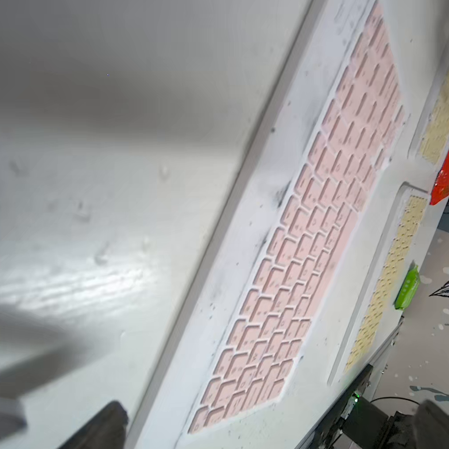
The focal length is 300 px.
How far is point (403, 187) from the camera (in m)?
0.311
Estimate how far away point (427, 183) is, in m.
0.380
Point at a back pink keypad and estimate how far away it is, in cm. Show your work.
Pixel: (295, 268)
Endpoints: (230, 417), (390, 51)
Size in pixels = sqrt((390 - 230)**2 + (417 - 51)**2) = 399 px
Real size ~ 24.0 cm
Distance from the camera = focal length * real size / size in pixels = 300 * 24.0 / 399 = 18.0 cm
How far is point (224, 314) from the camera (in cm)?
14.9
